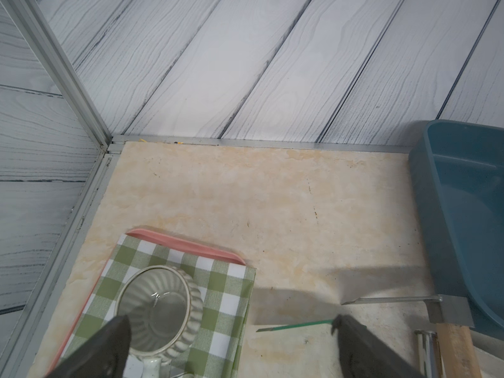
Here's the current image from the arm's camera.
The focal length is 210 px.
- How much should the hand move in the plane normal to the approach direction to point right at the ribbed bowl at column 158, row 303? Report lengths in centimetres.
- left 9.5 cm, down 17.2 cm
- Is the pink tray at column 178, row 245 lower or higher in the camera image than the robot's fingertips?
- higher
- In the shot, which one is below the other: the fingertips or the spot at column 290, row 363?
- the spot at column 290, row 363
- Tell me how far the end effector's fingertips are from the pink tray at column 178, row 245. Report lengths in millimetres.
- 266 mm
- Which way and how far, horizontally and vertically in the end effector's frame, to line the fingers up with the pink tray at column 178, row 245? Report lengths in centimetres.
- left 7.7 cm, down 13.1 cm
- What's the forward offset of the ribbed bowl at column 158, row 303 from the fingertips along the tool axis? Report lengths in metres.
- 0.146 m
